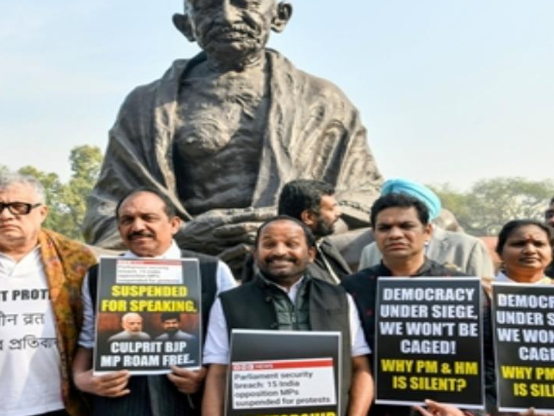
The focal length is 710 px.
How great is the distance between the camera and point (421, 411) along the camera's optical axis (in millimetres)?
2691

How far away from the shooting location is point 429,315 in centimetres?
277

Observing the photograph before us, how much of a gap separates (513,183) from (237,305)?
67.8 m

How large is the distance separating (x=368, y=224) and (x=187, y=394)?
8.39 ft

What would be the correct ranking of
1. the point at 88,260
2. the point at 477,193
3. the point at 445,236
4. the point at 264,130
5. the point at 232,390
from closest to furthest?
the point at 232,390 < the point at 88,260 < the point at 445,236 < the point at 264,130 < the point at 477,193

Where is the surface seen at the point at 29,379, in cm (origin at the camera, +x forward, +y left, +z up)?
(285, 98, -68)

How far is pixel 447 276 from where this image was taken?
9.51 ft

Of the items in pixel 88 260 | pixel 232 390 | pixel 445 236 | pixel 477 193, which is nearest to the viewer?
pixel 232 390

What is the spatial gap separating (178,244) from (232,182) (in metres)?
0.83

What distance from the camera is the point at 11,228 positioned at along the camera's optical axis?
2940 mm

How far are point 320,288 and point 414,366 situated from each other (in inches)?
18.7

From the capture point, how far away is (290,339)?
2.59 meters

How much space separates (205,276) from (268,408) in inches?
28.0

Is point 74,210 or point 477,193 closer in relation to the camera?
point 74,210

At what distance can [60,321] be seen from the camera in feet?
9.63

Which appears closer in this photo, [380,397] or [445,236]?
[380,397]

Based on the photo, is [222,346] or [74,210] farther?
[74,210]

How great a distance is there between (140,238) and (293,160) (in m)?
2.41

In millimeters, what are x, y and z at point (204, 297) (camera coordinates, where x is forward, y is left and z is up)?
(2992, 304, -375)

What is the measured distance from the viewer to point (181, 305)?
112 inches

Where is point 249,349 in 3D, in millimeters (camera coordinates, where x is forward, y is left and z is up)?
(2572, 100, -511)

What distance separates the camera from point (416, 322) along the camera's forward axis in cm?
277

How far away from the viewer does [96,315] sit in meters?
2.80
